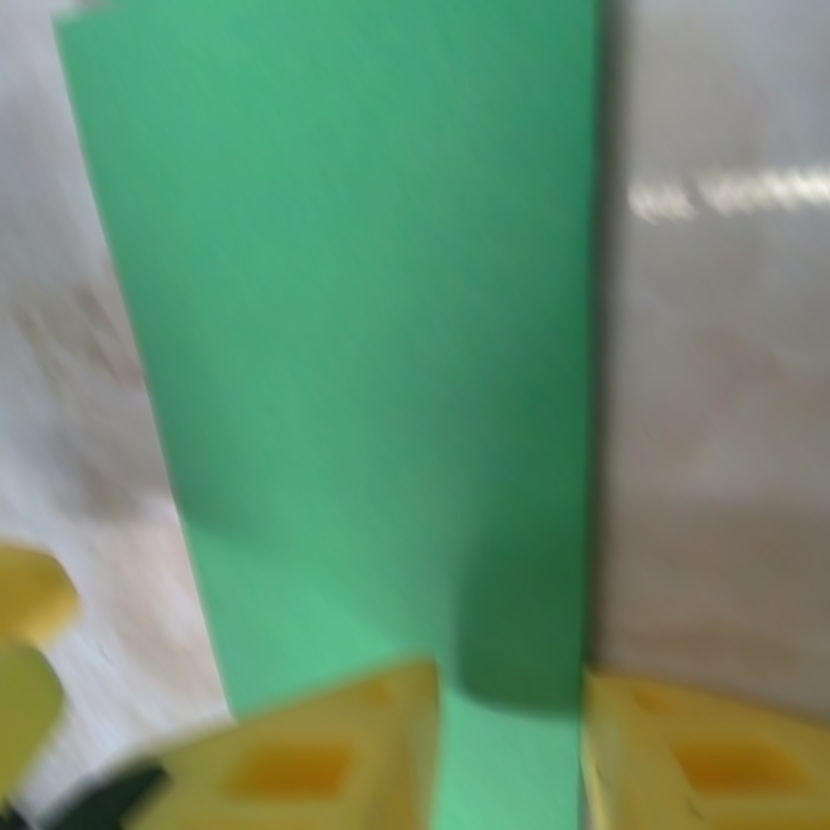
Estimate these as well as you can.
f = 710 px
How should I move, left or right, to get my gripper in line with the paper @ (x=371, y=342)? Easy: left.
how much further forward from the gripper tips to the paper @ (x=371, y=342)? About 17mm along the axis.
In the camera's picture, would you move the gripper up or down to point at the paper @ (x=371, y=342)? Up, in the camera frame.
